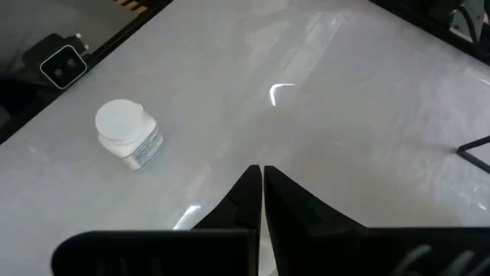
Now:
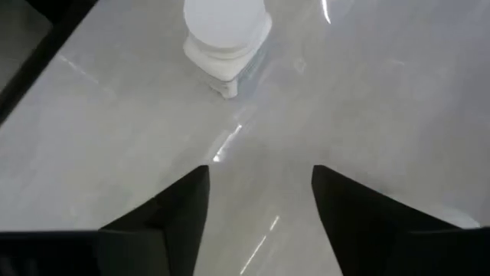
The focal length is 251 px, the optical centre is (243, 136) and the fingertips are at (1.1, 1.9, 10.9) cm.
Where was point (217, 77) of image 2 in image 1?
[119, 156]
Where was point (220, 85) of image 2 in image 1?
[124, 160]
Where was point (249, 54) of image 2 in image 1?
[138, 142]
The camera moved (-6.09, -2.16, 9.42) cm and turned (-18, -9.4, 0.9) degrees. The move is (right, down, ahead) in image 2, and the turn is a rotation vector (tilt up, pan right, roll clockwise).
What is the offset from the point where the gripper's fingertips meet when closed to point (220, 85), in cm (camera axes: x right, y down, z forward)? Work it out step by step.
In image 1: (124, 160)
Lens distortion: small
With the camera's turn undone = (124, 160) rotated by (18, 9.4, -0.9) degrees = (170, 82)
Shift in x = 170 − 220 = -50 px
Pixels from centre = 170 − 243 = -73 px
Depth = (focal length × move right − pixels from centre × move ahead) / shift = (251 × (-6.09) − (-73) × 9.42) / (-50) = (-1528.59 − (-687.66)) / (-50) = -840.93 / (-50) = 16.8 cm
Right of the camera = (x − centre x) × depth / focal length = (220 − 243) × 16.8 / 251 = -1.5 cm
Down from the camera = (y − centre y) × depth / focal length = (85 − 136) × 16.8 / 251 = -3.4 cm
From the fingertips = (right, down, depth) − fingertips = (-1.5, -3.4, 16.8) − (1.1, 1.9, 10.9) = (-2.6, -5.3, 5.9) cm
Is that point where the fingertips would close? no
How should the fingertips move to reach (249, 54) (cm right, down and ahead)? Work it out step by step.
In image 1: (138, 142)
Lens distortion: small
With the camera's turn undone = (138, 142) rotated by (18, 9.4, -0.9) degrees = (180, 64)
Shift in x = 180 − 249 = -69 px
Pixels from centre = 180 − 243 = -63 px
Depth = (focal length × move right − pixels from centre × move ahead) / shift = (251 × (-6.09) − (-63) × 9.42) / (-69) = (-1528.59 − (-593.46)) / (-69) = -935.13 / (-69) = 13.6 cm
Right of the camera = (x − centre x) × depth / focal length = (249 − 243) × 13.6 / 251 = 0.3 cm
Down from the camera = (y − centre y) × depth / focal length = (54 − 136) × 13.6 / 251 = -4.4 cm
From the fingertips = (right, down, depth) − fingertips = (0.3, -4.4, 13.6) − (1.1, 1.9, 10.9) = (-0.8, -6.3, 2.7) cm
Is that point where the fingertips would close? no
